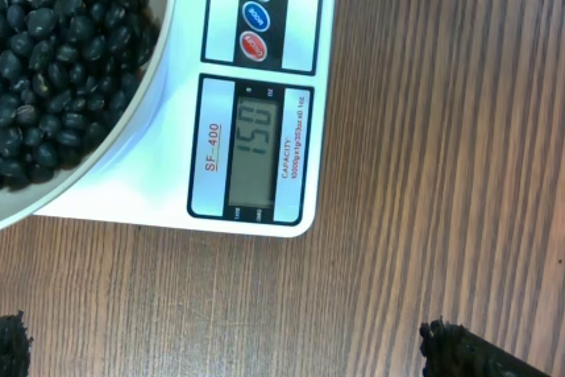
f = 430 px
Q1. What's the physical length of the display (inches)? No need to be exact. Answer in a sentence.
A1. Taking its longest dimension, the display measures about 2 inches.

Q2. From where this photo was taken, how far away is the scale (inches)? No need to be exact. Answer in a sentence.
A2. The scale is at a depth of 8 inches.

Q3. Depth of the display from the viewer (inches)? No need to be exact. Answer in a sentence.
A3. The display sits 8 inches from the camera.

